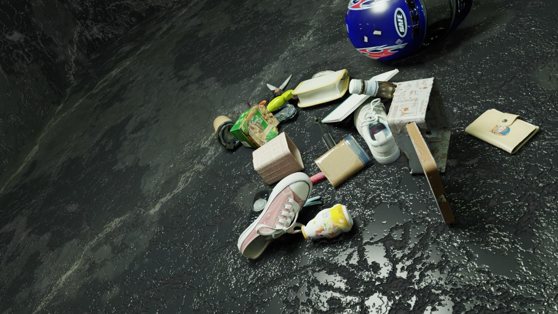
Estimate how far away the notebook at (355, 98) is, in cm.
110.5
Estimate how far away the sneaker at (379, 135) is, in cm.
100.2
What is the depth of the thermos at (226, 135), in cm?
132.5
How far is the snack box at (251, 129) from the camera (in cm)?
123.6
